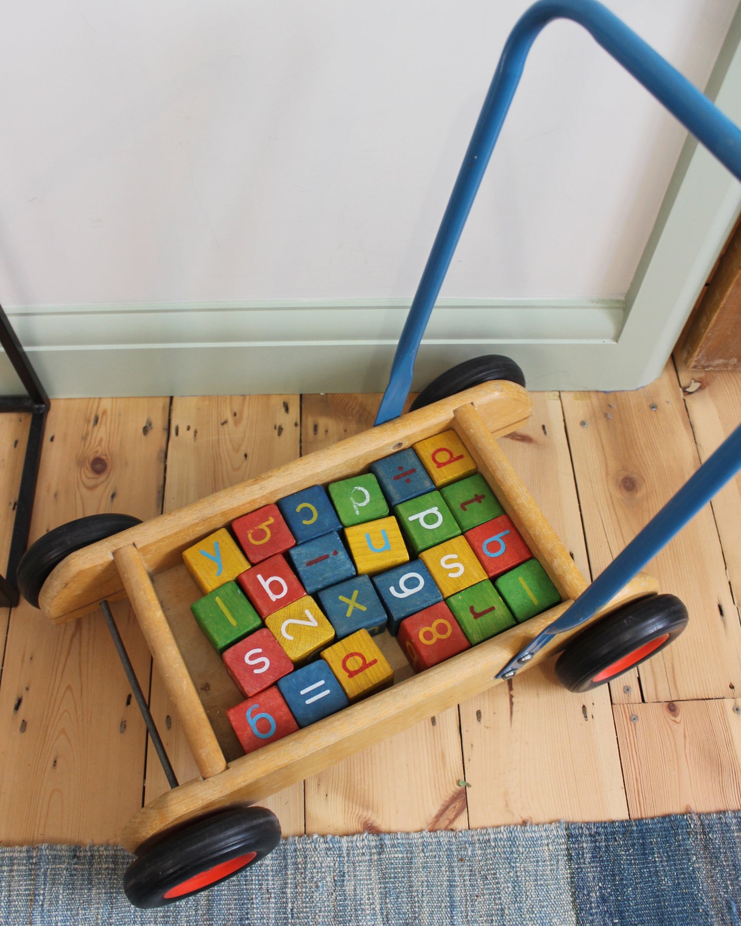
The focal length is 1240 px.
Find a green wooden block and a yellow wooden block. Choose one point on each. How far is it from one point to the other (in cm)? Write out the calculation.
Green wooden block: pixel (226, 616), depth ~ 86.9 cm
Yellow wooden block: pixel (358, 666), depth ~ 85.7 cm
Offset in the image plane ~ 9.8 cm
Depth offset = 86.9 - 85.7 = 1.2 cm
Total distance = sqrt(offset in the image plane**2 + depth offset**2) = sqrt(9.8**2 + 1.2**2) = 9.9 cm
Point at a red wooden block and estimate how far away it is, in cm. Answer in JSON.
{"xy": [432, 637], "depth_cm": 86.5}
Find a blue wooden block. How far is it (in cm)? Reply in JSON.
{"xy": [406, 591], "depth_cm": 88.5}
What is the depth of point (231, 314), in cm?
100.8
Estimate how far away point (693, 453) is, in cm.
107.1
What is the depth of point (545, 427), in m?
1.08
